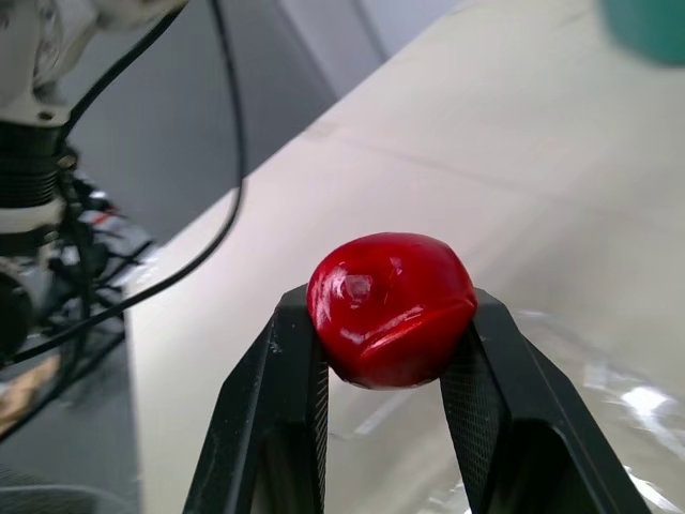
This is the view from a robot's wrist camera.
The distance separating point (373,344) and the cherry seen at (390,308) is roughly 0.006 m.
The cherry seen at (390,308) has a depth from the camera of 0.067 m.
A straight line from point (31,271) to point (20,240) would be 0.021 m long.
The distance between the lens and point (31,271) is 0.222 m.
